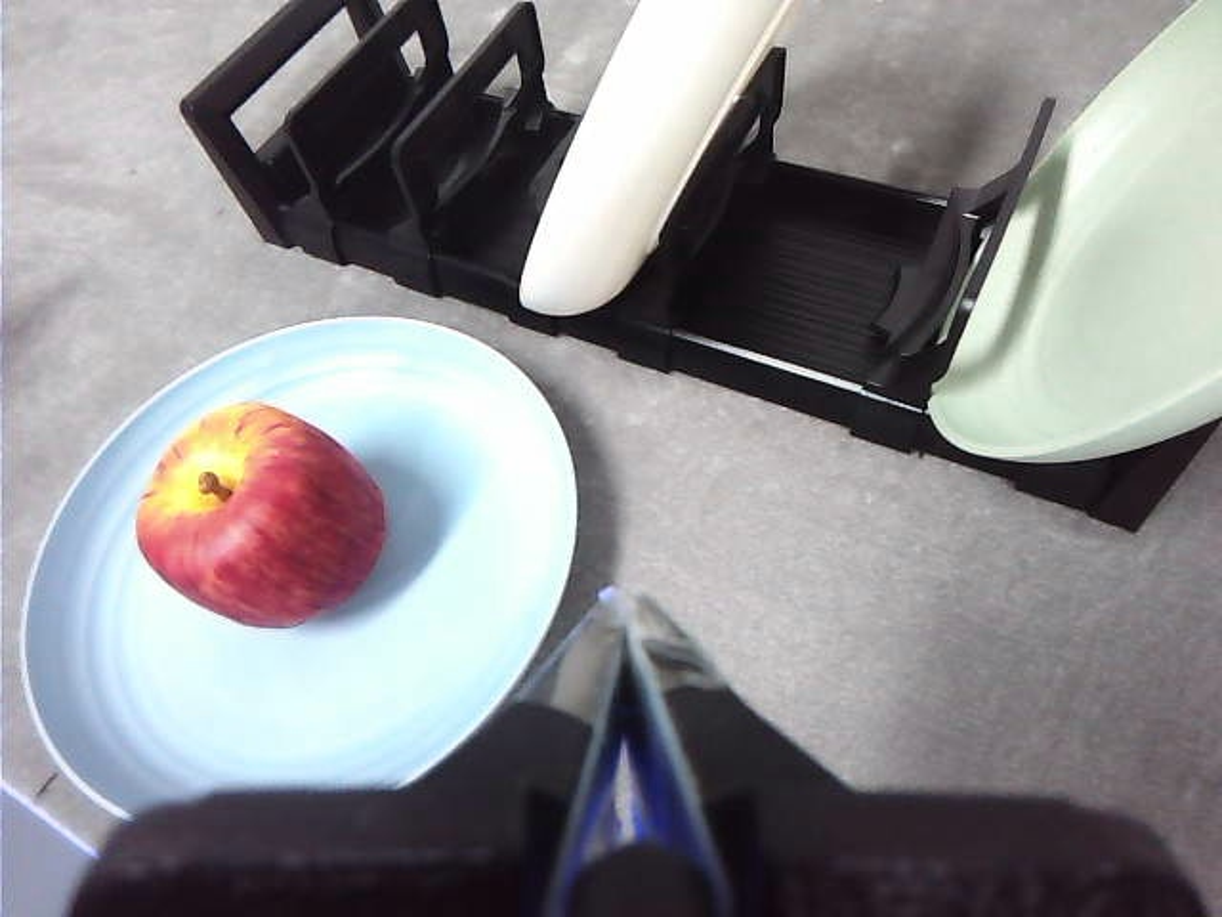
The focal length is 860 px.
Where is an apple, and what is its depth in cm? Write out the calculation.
Pixel: (262, 514)
Opposite edges: (217, 611), (311, 425)
Size in pixels = √((311 - 217)² + (611 - 425)²) = 208 px
True size ≈ 6.4 cm
Depth = focal length × true size / size in pixels = 860 × 6.4 / 208 = 26.5 cm
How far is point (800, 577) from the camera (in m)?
0.301
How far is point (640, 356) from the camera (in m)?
0.353
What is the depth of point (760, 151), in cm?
37.3
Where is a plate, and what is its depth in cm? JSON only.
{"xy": [419, 650], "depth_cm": 29.9}
